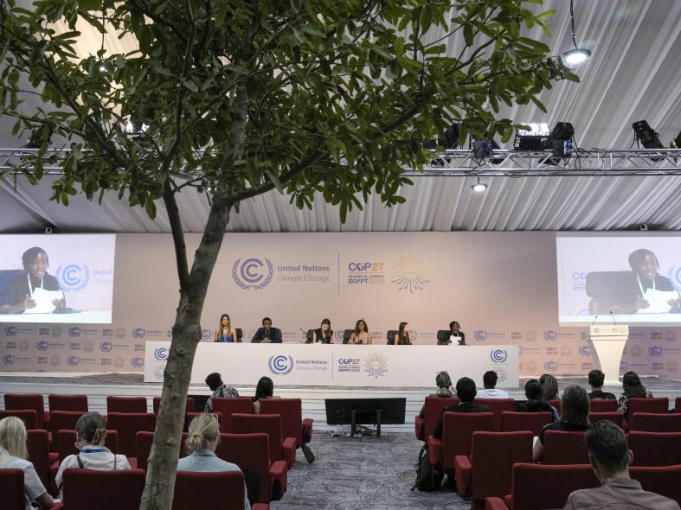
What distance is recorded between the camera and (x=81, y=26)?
27.3 ft

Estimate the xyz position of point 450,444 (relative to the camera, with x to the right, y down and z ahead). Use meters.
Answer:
(0.87, 1.51, 4.64)

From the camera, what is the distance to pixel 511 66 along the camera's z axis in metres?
1.64

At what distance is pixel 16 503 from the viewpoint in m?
2.63

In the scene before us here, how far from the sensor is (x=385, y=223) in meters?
12.8

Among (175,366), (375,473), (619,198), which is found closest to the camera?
(175,366)

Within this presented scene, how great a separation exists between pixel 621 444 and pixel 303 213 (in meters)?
10.7

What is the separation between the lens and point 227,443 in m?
3.74

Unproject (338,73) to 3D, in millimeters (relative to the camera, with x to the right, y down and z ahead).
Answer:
(-6, -605, 1963)

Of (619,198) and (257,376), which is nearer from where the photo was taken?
(257,376)

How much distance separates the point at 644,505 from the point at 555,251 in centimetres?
1145

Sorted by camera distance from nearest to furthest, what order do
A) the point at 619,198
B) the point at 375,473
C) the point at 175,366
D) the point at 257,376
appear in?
the point at 175,366
the point at 375,473
the point at 257,376
the point at 619,198

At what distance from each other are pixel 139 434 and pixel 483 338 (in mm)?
10053

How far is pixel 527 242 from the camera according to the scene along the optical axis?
12925 mm

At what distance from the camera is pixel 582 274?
12476 mm

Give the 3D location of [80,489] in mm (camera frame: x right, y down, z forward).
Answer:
(-1170, 1059, 2617)

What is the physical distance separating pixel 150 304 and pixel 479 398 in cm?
913

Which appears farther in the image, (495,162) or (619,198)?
(619,198)

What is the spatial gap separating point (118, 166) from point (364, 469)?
4821 millimetres

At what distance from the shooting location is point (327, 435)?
7.81 metres

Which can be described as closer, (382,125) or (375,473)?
(382,125)

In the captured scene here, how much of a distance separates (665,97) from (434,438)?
679 centimetres

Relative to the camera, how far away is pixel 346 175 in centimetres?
206
